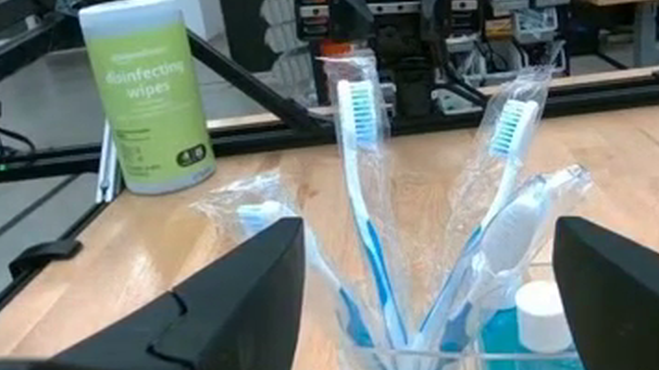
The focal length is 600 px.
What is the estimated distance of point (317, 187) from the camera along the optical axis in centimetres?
63.6

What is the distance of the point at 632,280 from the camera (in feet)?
0.253

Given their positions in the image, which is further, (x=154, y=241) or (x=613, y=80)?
(x=613, y=80)

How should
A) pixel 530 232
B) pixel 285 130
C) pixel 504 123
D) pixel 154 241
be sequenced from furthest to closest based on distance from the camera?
1. pixel 285 130
2. pixel 154 241
3. pixel 504 123
4. pixel 530 232

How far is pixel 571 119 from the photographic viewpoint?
2.298 ft

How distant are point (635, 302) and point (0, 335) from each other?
19.49 inches

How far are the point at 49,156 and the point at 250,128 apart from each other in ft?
0.916

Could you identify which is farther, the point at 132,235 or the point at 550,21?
the point at 550,21

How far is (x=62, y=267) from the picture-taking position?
56.0 centimetres

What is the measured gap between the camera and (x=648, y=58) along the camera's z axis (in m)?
2.552

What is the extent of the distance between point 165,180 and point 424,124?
0.315m

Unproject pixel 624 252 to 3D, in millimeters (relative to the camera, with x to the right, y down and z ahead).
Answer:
(43, 10, 85)

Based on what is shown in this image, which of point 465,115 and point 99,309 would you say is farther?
point 465,115

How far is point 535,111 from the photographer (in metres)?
0.280

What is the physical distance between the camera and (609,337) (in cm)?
8.4

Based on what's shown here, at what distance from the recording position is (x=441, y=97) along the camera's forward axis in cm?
76.8

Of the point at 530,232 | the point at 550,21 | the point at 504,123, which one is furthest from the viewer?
the point at 550,21

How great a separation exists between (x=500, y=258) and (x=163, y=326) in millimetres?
147

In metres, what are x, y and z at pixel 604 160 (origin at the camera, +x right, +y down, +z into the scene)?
(0.278, -0.025, 0.581)

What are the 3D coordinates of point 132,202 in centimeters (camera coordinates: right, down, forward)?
(-21.4, 1.8, 67.2)

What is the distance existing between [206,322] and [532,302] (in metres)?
0.204

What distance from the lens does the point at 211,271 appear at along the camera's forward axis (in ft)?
0.271

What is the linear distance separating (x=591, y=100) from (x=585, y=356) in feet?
2.281
